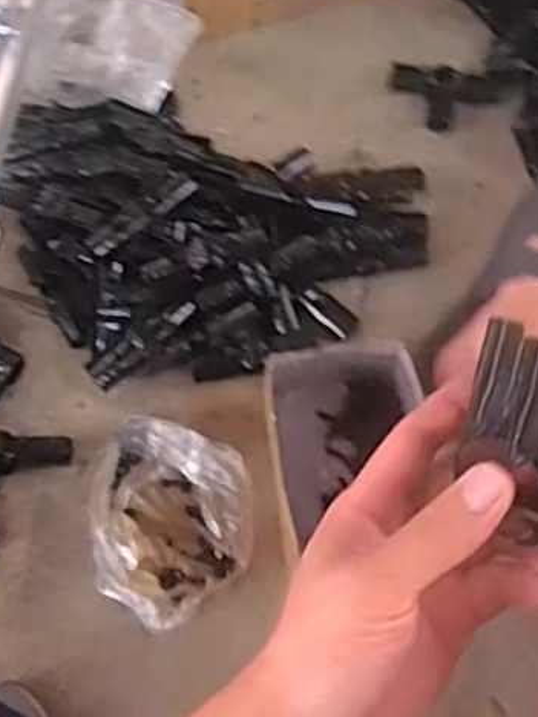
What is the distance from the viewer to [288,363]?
84.0 cm

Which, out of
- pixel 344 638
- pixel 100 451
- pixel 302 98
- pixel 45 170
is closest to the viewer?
pixel 344 638

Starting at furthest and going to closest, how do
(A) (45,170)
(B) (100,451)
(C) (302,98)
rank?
(C) (302,98)
(A) (45,170)
(B) (100,451)

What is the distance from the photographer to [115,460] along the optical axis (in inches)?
34.42

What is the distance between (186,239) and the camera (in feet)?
3.022

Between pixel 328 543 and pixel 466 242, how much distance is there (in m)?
0.689

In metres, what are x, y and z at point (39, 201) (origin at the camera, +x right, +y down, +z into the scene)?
(-0.247, -0.169, 0.968)

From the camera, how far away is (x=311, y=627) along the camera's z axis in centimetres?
35.8

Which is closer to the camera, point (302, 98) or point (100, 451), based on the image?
point (100, 451)

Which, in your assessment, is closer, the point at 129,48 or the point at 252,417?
the point at 252,417

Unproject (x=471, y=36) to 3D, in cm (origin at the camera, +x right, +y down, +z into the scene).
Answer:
(26.9, -42.9, 118.0)

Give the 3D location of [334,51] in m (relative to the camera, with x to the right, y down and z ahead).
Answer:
(0.085, -0.396, 1.147)

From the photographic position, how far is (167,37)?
102.0cm

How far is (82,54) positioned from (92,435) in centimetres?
44.3

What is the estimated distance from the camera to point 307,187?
3.190 feet

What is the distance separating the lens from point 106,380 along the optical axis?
2.960 feet

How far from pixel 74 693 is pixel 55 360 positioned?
319 millimetres

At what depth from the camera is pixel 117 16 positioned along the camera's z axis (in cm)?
100.7

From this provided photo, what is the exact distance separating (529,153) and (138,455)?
566 millimetres

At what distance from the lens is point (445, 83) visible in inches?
42.66

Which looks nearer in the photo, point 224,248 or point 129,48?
point 224,248

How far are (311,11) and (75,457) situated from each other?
62.9cm

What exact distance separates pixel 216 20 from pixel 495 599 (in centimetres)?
87.7
